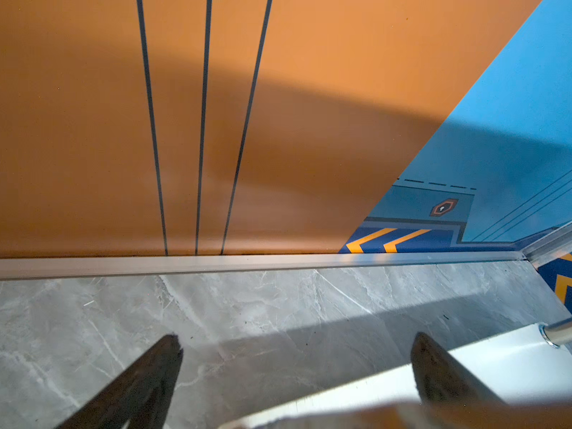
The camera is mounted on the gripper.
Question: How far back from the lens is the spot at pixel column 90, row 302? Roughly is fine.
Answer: Approx. 266 mm.

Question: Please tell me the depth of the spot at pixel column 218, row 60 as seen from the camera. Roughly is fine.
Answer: Approx. 172 mm.

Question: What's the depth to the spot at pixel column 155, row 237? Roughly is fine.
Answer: Approx. 309 mm.

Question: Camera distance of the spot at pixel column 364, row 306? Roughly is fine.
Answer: Approx. 360 mm.

